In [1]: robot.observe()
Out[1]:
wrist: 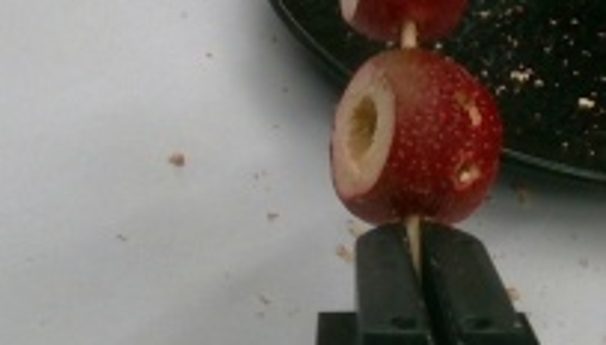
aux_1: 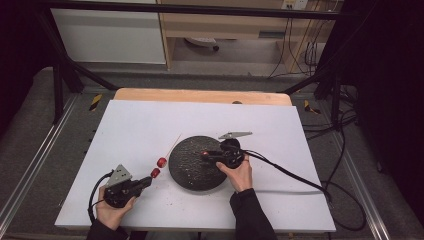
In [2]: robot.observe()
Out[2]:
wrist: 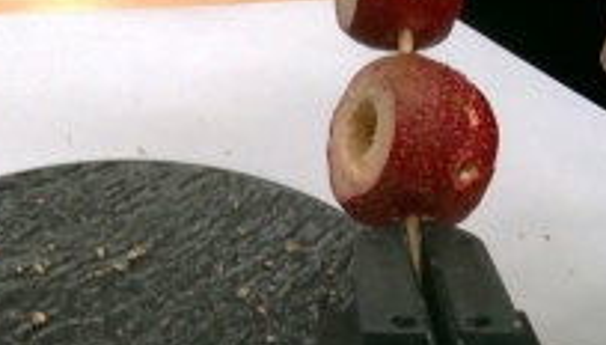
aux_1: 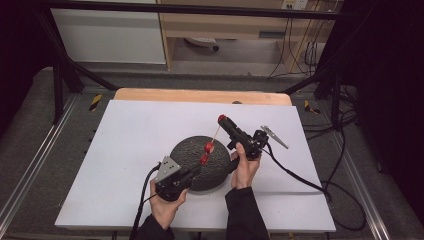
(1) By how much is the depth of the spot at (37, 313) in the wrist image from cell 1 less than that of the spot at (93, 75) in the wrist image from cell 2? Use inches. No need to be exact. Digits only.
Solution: 9
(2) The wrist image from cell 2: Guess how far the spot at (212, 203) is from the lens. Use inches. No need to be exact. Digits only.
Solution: 11
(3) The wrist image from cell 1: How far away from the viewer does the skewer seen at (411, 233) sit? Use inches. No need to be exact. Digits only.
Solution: 4
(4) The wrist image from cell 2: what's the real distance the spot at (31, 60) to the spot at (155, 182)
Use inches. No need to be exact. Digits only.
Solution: 6
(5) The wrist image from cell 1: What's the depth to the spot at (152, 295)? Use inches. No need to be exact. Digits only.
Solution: 6
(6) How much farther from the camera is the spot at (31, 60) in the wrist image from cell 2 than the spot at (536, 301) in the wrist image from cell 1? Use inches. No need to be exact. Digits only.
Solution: 9
